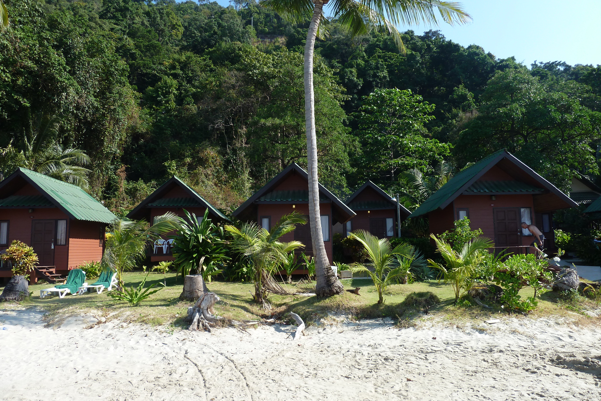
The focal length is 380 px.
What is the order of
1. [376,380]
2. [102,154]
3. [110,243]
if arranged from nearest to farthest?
[376,380]
[110,243]
[102,154]

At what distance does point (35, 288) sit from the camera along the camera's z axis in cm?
1326

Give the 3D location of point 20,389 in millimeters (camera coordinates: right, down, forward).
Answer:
(-4023, 2706, 5492)

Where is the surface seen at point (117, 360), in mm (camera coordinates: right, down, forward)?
(-3150, 2745, 6586)

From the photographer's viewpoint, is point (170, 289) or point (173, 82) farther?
point (173, 82)

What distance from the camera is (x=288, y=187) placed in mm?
15828

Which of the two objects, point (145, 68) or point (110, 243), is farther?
point (145, 68)

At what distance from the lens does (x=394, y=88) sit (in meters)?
38.1

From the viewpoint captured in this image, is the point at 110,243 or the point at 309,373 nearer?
the point at 309,373

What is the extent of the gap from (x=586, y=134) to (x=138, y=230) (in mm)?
26731

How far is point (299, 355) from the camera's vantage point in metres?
6.81

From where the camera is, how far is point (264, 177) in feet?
107

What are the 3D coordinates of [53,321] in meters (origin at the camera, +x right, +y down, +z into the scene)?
(-5.56, 2.73, 8.61)

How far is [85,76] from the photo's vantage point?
24781mm

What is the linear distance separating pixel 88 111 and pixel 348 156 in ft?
62.5

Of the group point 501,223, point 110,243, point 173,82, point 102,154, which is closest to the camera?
point 110,243

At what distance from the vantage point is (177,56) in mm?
40281

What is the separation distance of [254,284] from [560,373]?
26.1 ft

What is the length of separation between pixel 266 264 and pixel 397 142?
23269 mm

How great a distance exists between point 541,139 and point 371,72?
1948 centimetres

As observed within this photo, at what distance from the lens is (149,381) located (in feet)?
18.8

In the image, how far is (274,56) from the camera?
33.0 m

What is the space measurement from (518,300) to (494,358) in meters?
2.76
